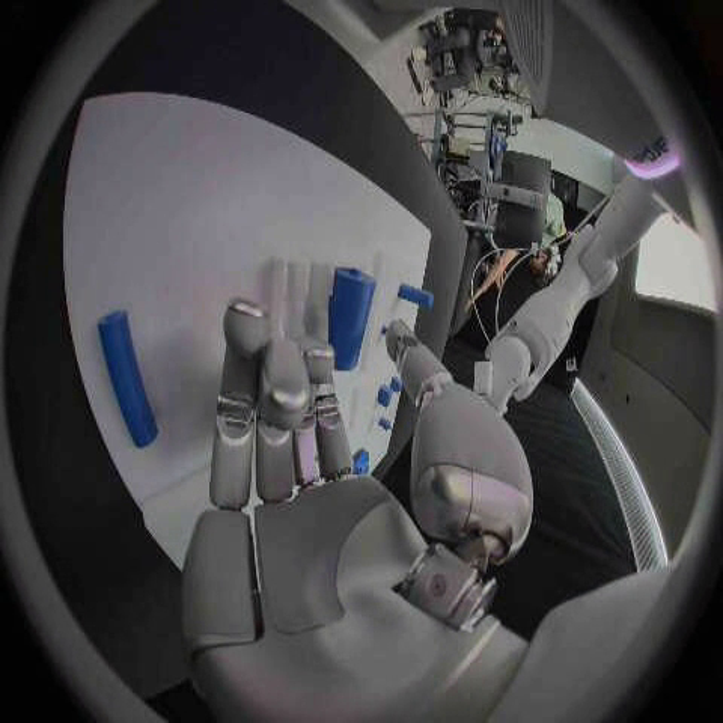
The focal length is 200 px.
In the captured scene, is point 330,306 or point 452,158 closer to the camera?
point 330,306

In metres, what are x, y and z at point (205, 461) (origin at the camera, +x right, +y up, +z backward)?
(-0.101, -0.054, -0.107)

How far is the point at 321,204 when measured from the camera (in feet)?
0.407

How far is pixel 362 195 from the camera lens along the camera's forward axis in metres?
0.151

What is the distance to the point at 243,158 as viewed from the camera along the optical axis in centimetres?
7.6

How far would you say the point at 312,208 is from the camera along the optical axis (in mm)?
120

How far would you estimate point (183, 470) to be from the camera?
94 mm

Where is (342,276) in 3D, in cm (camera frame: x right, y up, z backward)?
(-0.9, 4.6, -13.2)

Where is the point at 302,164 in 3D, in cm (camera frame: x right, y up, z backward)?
(-3.5, 10.0, -10.3)

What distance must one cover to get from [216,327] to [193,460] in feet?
0.236

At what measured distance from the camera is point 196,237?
0.073 meters

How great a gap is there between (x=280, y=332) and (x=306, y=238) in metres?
0.054

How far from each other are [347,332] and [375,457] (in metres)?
0.295

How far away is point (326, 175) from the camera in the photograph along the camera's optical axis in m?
0.119

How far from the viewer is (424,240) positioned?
27.7cm

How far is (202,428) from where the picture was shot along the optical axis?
101 millimetres

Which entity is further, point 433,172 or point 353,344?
point 433,172

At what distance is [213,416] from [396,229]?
0.224 m

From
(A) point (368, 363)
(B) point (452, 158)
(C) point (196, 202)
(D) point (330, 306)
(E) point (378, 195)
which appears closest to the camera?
(C) point (196, 202)

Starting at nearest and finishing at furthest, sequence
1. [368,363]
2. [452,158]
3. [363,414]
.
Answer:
[368,363] → [363,414] → [452,158]

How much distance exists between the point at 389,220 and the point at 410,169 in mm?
78

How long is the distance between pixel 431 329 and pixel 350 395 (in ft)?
0.994

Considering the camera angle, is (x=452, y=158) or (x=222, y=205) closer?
(x=222, y=205)
